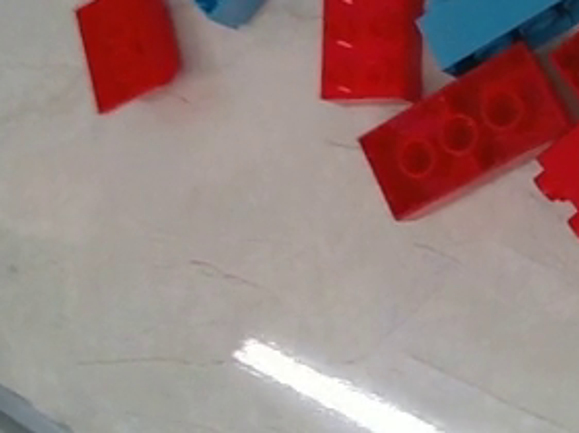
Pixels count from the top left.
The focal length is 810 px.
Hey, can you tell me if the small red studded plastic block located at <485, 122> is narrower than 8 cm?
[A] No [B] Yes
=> B
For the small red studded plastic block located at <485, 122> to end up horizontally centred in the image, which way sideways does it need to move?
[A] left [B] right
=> A
